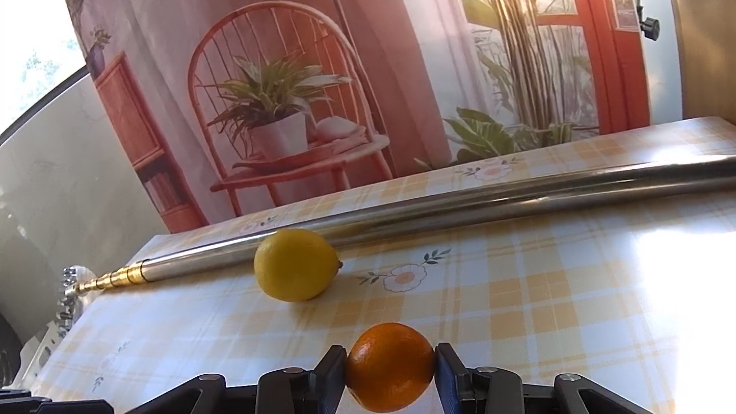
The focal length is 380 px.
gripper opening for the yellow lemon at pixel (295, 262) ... 6 cm
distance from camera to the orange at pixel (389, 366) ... 12 cm
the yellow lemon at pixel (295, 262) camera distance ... 26 cm
